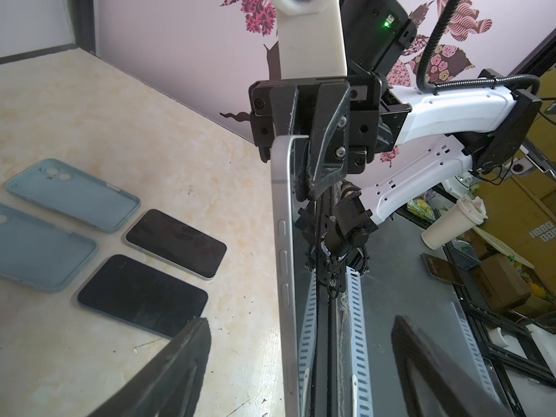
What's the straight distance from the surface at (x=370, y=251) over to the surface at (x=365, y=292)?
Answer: 13.7cm
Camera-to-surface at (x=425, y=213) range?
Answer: 92.1cm
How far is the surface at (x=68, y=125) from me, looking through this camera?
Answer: 47.9cm
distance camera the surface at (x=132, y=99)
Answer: 60.4cm
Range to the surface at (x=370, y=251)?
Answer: 63.9cm
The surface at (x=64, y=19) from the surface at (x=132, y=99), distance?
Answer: 25.4cm
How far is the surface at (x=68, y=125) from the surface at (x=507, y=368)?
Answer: 113.7cm
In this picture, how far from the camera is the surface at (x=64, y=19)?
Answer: 61.5cm
